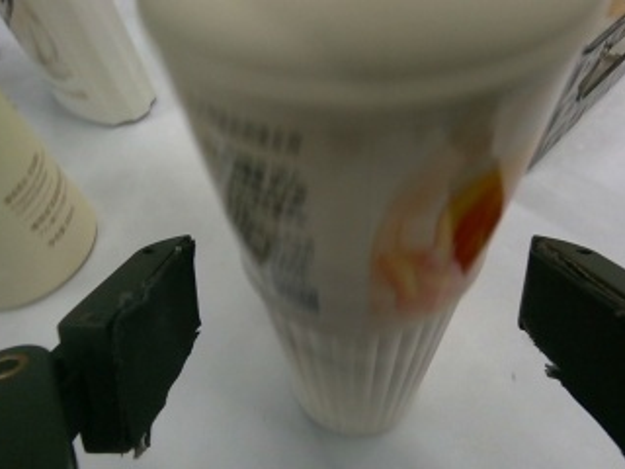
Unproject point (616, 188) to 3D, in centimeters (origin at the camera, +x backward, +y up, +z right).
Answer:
(-23.0, 2.6, 16.9)

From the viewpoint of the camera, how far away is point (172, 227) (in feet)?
0.789

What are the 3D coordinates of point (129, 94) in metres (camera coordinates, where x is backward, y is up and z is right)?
(-0.281, 0.092, -0.120)

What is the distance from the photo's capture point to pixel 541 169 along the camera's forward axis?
24.3 centimetres

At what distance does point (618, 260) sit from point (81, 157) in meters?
0.319

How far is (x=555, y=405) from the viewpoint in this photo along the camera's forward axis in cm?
17.1

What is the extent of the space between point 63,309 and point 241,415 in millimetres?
109

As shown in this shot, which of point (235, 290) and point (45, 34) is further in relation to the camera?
point (45, 34)

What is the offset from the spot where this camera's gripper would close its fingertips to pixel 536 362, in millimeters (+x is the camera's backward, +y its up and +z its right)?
(-69, -49, 86)

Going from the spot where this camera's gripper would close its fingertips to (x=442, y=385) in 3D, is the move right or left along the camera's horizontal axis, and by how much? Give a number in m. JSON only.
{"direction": "right", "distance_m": 0.044}

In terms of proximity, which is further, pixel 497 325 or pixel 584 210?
pixel 584 210

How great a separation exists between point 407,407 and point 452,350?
0.036 meters

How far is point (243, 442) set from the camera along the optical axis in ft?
0.567

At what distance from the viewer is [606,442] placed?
0.162 meters

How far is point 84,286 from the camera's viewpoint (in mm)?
223

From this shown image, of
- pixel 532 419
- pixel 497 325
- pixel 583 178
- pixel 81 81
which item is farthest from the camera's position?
pixel 81 81

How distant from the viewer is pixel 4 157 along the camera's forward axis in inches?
6.94

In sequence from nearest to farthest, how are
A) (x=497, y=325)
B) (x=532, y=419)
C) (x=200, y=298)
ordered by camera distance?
(x=532, y=419)
(x=497, y=325)
(x=200, y=298)

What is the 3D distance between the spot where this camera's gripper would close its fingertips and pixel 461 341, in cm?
10.4

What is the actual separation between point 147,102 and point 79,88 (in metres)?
0.042

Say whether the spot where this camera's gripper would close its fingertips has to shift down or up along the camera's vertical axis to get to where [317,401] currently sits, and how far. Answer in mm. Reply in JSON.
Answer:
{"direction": "down", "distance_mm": 54}

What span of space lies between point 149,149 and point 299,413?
194 millimetres

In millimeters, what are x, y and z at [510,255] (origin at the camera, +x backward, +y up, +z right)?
(-212, -10, 100)

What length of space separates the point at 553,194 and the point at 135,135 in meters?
0.264

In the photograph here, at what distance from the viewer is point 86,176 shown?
0.886 feet

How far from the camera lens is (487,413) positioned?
171mm

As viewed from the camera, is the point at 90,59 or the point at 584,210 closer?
the point at 584,210
